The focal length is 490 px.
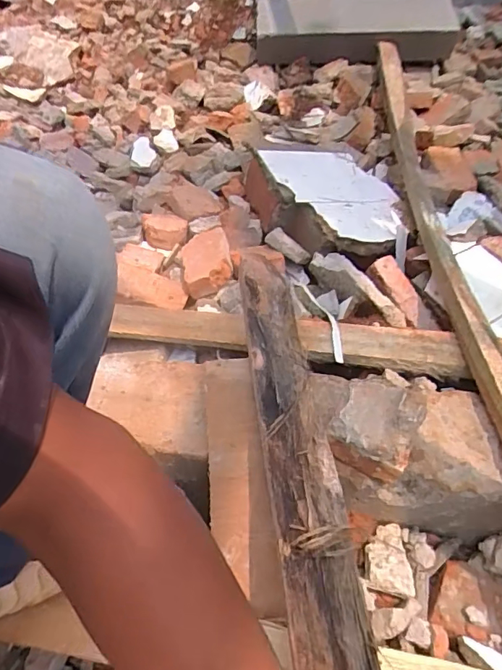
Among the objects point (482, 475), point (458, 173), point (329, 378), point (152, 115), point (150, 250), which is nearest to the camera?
point (482, 475)

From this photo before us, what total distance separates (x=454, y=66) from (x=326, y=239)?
1.001m

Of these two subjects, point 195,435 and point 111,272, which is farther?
point 195,435

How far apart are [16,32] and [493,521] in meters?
1.809

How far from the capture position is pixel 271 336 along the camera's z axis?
1.895 feet

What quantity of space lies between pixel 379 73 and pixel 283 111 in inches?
12.98

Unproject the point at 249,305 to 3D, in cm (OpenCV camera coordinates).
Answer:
(-0.2, -3.6, 60.2)

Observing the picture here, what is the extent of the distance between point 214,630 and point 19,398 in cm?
14.6

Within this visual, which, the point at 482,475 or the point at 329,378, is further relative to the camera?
the point at 329,378

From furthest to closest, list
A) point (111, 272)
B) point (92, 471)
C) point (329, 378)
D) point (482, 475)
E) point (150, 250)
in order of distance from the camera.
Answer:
point (150, 250)
point (329, 378)
point (482, 475)
point (111, 272)
point (92, 471)

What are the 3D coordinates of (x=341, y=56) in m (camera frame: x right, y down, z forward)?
(0.267, -0.818, 1.438)

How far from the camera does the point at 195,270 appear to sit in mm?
842

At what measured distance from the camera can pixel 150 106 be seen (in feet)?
4.224

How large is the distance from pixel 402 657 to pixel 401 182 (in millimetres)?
854

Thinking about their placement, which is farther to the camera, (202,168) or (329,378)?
(202,168)

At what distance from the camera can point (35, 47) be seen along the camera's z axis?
149.7 centimetres

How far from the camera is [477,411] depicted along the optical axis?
0.594 meters

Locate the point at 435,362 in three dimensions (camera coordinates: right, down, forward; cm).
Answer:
(24.9, 3.7, 66.0)

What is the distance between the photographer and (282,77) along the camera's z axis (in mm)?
1464

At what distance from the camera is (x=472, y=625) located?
500mm

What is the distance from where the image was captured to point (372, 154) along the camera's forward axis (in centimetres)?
117.9

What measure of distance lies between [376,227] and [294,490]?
1.913 feet

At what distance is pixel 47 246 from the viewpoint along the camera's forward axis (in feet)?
0.757
